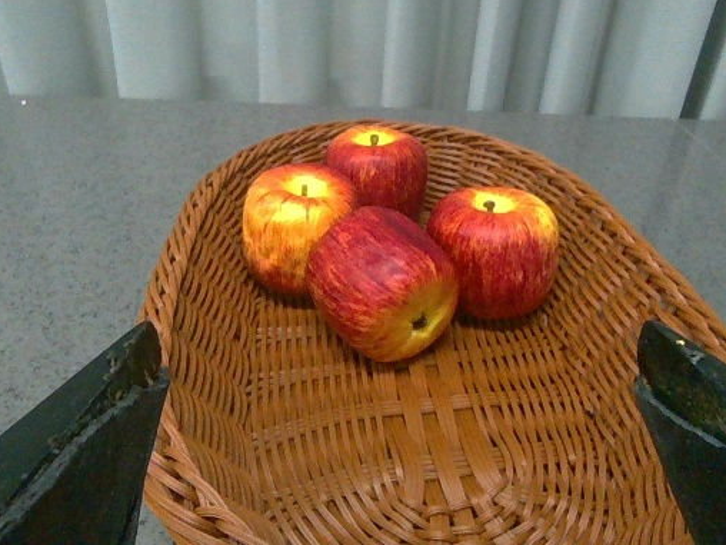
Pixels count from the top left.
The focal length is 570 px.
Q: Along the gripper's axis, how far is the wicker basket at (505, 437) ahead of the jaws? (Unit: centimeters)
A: 9.0 centimetres
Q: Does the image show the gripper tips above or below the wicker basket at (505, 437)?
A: above
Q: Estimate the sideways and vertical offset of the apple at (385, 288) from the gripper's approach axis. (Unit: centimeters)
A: 1.2 centimetres right, 8.7 centimetres down
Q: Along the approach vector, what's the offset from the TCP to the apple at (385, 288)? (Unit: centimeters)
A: 12.4 centimetres
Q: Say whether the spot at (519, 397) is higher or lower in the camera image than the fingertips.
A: lower
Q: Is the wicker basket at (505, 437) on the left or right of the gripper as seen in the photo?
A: right
